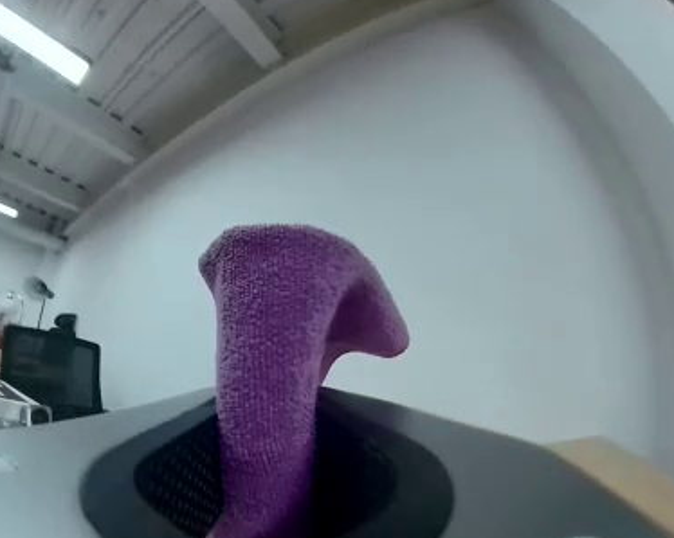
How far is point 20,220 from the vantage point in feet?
7.117

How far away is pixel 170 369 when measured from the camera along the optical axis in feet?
3.917

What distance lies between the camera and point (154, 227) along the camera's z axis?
5.217 feet

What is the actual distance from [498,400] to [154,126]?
2818 mm

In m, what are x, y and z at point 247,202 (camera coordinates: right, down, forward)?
(-0.429, -0.328, 1.259)

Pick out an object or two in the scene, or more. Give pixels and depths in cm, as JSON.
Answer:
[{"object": "cloth", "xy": [278, 342], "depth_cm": 7.1}]

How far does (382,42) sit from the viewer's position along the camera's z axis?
3.825 feet

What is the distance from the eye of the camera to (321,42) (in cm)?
120.4

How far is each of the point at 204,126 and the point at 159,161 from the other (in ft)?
1.878

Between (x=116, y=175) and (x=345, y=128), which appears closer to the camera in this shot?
(x=345, y=128)

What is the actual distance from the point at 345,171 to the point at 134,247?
1637mm

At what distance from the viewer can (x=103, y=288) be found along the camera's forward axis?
1.731 meters

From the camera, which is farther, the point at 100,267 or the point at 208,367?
the point at 100,267

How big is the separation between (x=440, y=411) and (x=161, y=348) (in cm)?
134.4

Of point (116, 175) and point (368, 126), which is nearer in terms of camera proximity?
point (368, 126)

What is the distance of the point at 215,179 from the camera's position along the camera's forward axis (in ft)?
4.687

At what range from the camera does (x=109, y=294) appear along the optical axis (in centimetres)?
166.4

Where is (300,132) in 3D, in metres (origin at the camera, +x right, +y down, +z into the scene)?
(-0.160, -0.666, 1.232)
